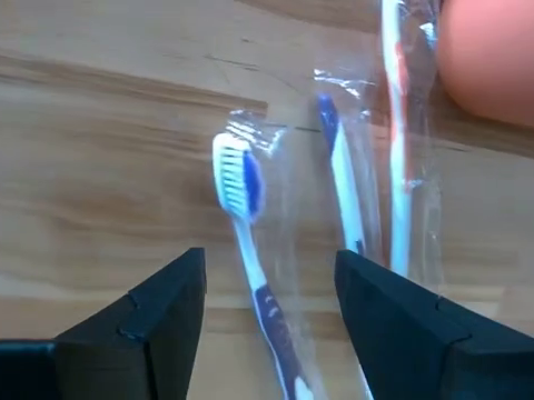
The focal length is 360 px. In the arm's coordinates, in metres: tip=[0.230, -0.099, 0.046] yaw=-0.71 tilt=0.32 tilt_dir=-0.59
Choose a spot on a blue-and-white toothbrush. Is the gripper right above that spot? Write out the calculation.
Blue-and-white toothbrush: at (237, 170)
Spot straight below the gripper: (230, 222)
Offset right in the image ≈ 0.000 m
Offset up in the image ≈ 0.023 m
Image right, in the arm's axes = (cos(yaw), sin(yaw)) = (cos(-0.71), sin(-0.71)) = (0.758, -0.652)
Image up, in the arm's axes = (-sin(yaw), cos(yaw)) = (0.652, 0.758)
Move = offset right * image right + offset up * image up = 0.000 * (0.758, -0.652) + 0.023 * (0.652, 0.758) = (0.015, 0.017) m
New position = tip + move = (0.230, -0.099) + (0.015, 0.017) = (0.245, -0.082) m
Distance to move = sqrt(0.015^2 + 0.017^2) = 0.023 m
Lined up (within 0.02 m)? 0.023 >= 0.02, so no
